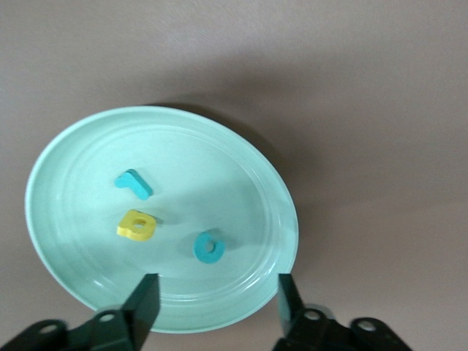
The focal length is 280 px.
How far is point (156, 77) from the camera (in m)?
0.184
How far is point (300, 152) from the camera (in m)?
0.203
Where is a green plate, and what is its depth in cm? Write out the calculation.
Pixel: (66, 146)
Edge pixels: (31, 170), (292, 266)
Size in the image = √((292 - 31)² + (266 - 170)²) = 278 px
True size ≈ 19.3 cm
Depth = focal length · true size / size in the image = 280 · 19.3 / 278 = 19.4 cm
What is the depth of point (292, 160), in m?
0.206
